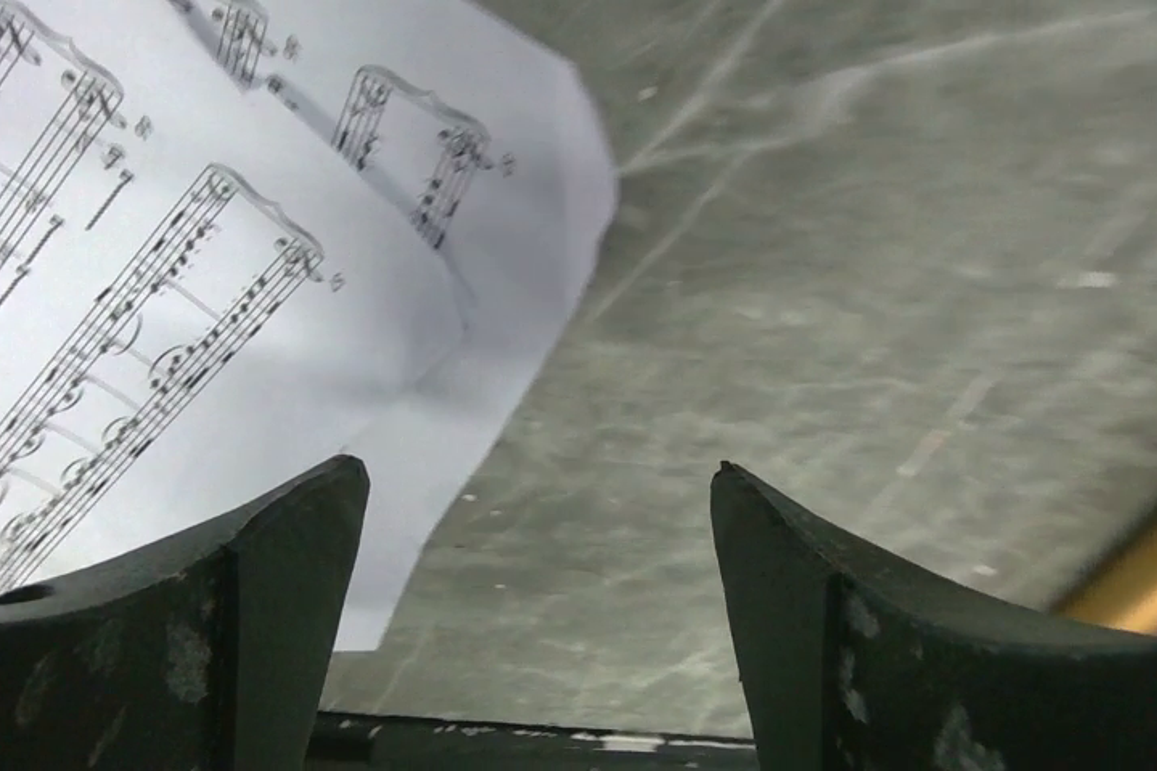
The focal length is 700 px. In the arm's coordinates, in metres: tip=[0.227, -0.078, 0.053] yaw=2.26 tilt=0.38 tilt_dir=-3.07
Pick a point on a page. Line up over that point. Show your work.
Page: pixel (172, 304)
Where the gripper would land: (503, 358)
Offset right in the picture ≈ -0.076 m
Offset up in the picture ≈ 0.025 m
Picture right, in the arm's axes = (cos(yaw), sin(yaw)) = (cos(2.26), sin(2.26)) = (-0.636, 0.772)
Picture up, in the arm's axes = (-sin(yaw), cos(yaw)) = (-0.772, -0.636)
Move = offset right · picture right + offset up · picture up = -0.076 · (-0.636, 0.772) + 0.025 · (-0.772, -0.636) = (0.029, -0.075) m
Target = tip + move = (0.227, -0.078) + (0.029, -0.075) = (0.256, -0.153) m
Distance to move = √(0.029² + (-0.075)²) = 0.080 m
Lined up before the move (within 0.02 m)? 0.080 ≥ 0.02, so no
